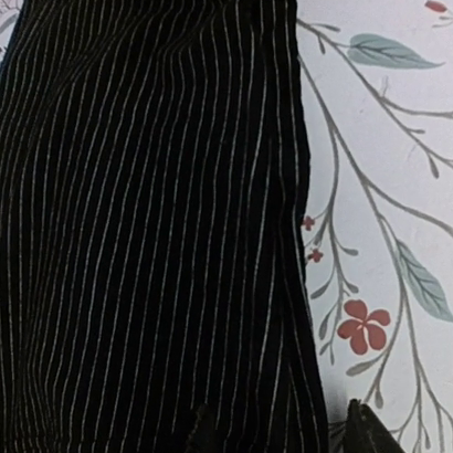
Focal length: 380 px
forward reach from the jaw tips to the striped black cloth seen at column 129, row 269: 3.8 cm
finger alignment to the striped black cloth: left by 5.0 cm / up by 2.5 cm
